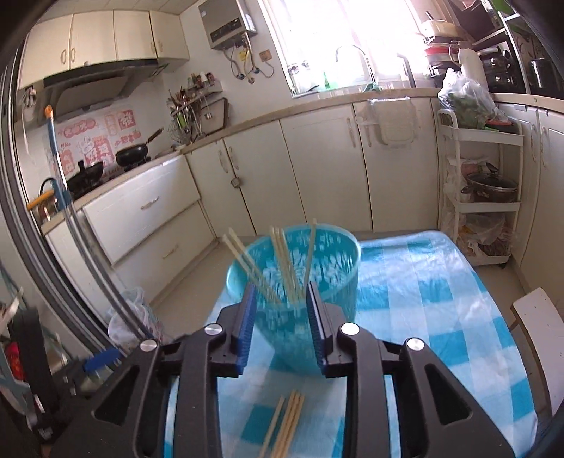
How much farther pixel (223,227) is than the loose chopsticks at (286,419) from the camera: 132.0 cm.
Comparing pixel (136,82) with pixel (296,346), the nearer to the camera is pixel (296,346).
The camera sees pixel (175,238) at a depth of 125.6 cm.
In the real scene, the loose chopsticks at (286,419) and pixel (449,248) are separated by 40.8 cm, point to point.
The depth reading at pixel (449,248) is 33.7 cm.
